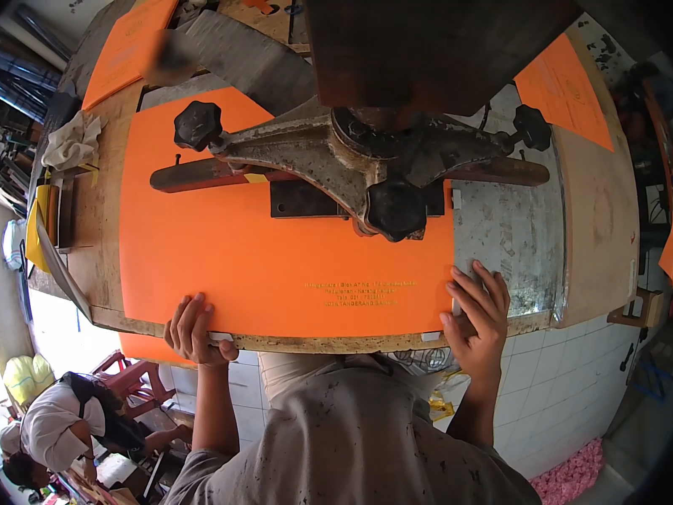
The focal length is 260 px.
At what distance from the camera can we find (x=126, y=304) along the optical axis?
318mm

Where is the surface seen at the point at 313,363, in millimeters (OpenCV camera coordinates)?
(-51, 252, 550)

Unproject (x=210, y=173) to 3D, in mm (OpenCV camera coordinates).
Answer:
(-129, -82, 234)

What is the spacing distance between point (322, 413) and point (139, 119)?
55.8cm

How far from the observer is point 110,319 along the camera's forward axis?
0.321 metres

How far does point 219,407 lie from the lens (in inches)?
14.25

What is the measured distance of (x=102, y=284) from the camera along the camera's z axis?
318 mm

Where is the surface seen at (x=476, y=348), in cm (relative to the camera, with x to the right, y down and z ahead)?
(18.4, 12.4, 28.6)

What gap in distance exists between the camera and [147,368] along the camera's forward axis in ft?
3.233

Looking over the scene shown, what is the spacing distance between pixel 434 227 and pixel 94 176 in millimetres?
587

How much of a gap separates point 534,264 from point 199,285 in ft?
1.659

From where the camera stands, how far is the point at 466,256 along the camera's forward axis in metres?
0.322

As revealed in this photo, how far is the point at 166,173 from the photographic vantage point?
0.774 feet

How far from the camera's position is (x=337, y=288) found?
0.320 metres

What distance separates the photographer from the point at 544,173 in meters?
0.238

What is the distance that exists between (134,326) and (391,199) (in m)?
0.440

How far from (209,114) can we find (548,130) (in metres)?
0.241

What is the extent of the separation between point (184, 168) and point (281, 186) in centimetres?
11.2
